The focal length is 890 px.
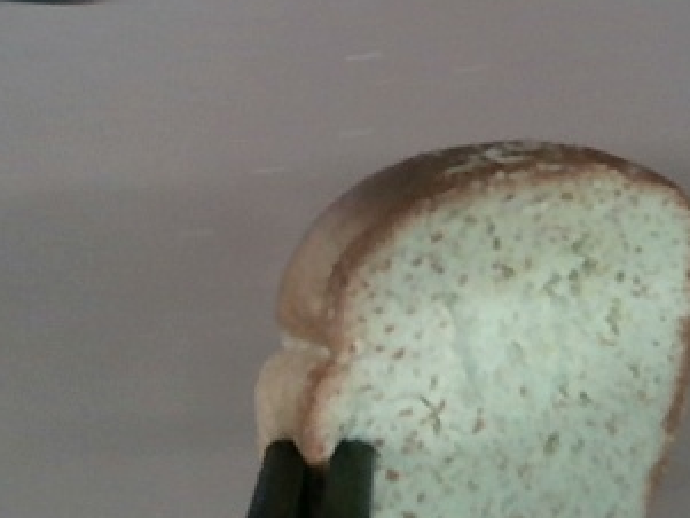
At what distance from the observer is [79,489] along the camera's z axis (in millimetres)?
384

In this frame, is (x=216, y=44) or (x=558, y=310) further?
(x=216, y=44)

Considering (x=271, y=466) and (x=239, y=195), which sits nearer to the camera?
(x=271, y=466)

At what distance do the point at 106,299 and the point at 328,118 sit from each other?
0.114 metres

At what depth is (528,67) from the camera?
341 mm

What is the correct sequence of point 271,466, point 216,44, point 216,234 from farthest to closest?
point 216,234 → point 216,44 → point 271,466

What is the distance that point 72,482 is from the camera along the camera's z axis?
0.382 metres

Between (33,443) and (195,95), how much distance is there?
0.160m

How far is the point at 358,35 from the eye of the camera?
13.16 inches

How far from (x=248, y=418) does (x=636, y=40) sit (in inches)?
8.67

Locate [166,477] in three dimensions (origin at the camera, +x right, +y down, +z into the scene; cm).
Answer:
(-7.4, 9.1, 38.4)

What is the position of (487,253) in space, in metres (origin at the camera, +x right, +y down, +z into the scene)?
(0.024, -0.001, 0.152)

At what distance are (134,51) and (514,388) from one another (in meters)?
0.228

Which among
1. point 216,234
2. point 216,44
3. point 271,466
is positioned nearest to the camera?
point 271,466

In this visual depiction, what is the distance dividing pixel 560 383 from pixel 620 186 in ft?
0.122

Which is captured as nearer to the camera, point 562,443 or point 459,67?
point 562,443

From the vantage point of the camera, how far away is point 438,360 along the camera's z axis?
155mm

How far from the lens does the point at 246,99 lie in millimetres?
339

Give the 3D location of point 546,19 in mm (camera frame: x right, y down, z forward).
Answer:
(79, -93, 336)

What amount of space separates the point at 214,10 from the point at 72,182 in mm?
86

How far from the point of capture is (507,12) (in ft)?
1.097

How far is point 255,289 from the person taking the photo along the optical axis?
14.25 inches

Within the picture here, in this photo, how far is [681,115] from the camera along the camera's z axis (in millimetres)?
350
